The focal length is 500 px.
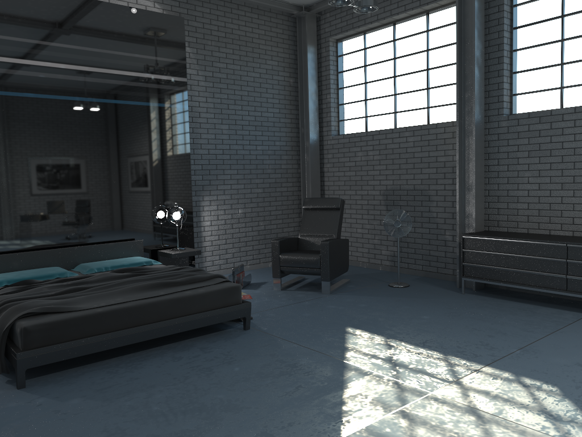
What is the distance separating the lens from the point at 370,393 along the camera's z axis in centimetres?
318

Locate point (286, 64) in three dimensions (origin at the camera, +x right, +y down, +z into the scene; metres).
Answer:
(-0.07, -2.41, 7.91)

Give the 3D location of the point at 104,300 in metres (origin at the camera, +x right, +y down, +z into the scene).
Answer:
(-1.49, 0.66, 4.04)

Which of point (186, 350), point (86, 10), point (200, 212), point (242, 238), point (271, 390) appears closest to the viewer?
point (271, 390)

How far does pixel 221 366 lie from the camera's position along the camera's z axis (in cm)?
371

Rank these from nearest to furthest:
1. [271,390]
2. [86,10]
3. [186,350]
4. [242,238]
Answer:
[271,390], [186,350], [86,10], [242,238]

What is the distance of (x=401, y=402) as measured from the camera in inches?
120

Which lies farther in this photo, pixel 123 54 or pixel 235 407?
pixel 123 54

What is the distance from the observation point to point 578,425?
2707 millimetres

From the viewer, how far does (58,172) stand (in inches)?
224

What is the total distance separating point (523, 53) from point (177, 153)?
171 inches

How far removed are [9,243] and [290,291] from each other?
10.3 ft

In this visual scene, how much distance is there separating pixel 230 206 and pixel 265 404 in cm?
454

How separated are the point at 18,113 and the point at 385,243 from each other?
4.88 m

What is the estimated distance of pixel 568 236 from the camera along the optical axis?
5.17m

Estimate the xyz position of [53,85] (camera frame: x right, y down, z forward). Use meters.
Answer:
(-2.65, -1.48, 5.61)

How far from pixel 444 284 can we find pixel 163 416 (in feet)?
14.0

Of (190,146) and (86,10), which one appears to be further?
(190,146)

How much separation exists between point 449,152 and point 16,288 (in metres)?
5.01

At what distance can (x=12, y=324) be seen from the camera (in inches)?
140

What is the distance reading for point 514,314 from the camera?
4827 mm

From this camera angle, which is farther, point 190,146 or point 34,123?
point 190,146

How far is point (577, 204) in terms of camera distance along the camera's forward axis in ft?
17.1
